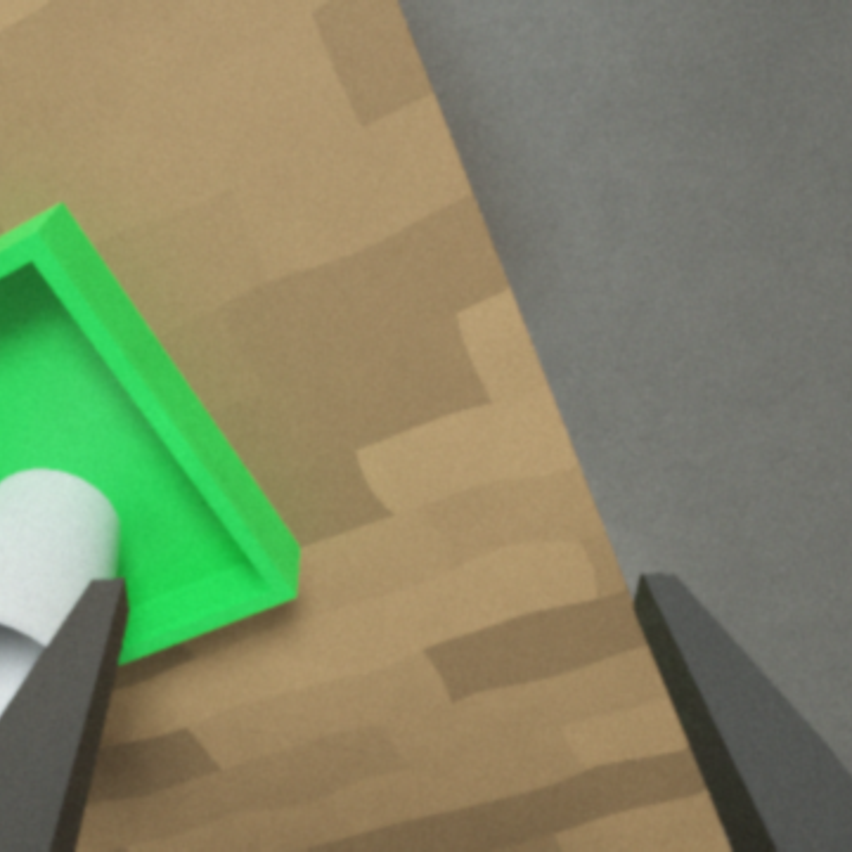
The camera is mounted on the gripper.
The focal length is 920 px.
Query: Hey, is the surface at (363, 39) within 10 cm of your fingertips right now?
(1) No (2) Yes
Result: (1)
